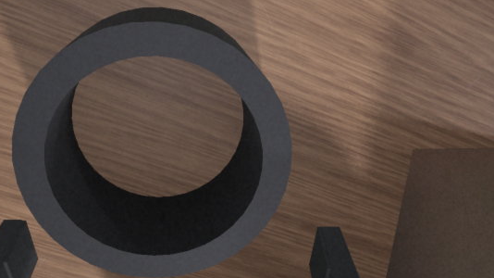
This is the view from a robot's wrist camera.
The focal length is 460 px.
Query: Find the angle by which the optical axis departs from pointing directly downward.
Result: Approx. 23°
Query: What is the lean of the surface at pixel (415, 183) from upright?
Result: Approx. 0°
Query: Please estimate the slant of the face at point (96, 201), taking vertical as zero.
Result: Approx. 0°
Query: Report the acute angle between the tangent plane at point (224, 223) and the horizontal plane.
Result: Approx. 90°
